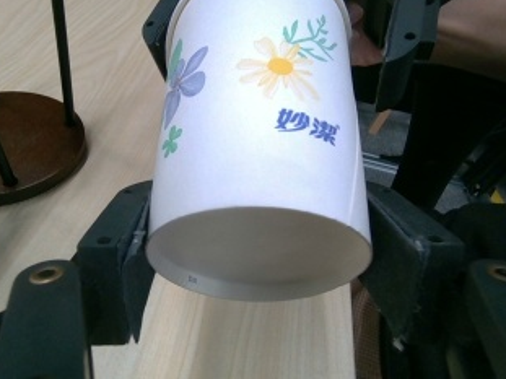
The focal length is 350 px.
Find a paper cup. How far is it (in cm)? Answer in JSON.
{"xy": [257, 143], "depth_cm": 6.5}
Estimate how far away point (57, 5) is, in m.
0.198
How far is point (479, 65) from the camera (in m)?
0.315
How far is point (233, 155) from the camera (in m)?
0.065
